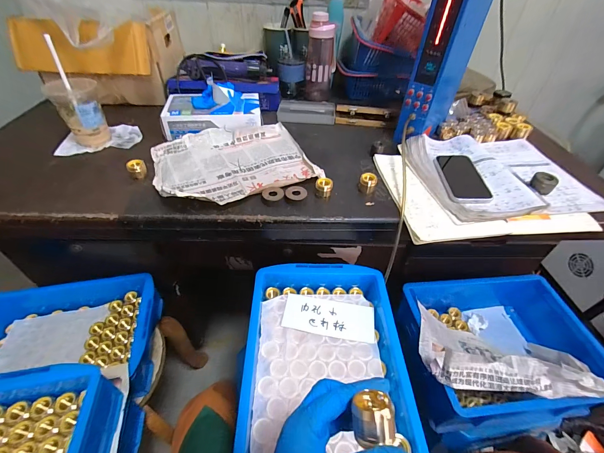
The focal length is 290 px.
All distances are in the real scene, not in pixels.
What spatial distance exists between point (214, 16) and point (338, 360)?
3.223 feet

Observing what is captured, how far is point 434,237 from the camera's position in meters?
0.485

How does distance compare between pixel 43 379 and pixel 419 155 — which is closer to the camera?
pixel 43 379

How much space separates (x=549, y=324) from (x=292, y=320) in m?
0.582

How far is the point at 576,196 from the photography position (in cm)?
55.9

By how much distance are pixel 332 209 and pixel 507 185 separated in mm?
340

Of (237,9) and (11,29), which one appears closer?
(11,29)

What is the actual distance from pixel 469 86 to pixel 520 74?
0.209 metres

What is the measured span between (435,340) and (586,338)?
11.98 inches

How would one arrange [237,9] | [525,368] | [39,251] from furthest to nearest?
[237,9]
[39,251]
[525,368]

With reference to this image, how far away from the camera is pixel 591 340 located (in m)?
0.565

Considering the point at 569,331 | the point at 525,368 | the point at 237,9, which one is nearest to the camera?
the point at 525,368

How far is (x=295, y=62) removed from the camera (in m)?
0.823

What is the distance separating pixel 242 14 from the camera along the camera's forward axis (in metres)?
0.858

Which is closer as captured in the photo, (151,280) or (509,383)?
(509,383)

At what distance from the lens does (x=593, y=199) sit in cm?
55.4

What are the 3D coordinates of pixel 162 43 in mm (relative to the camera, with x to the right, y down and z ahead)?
(-367, -482, 765)

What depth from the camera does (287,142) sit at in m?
0.685

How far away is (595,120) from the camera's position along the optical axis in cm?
108.5

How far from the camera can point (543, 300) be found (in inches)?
25.96

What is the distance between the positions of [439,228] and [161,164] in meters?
0.552

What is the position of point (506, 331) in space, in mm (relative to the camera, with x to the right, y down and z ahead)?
(505, 259, 717)

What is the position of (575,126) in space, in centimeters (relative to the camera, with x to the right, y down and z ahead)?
(104.3, -38.0, 110.6)
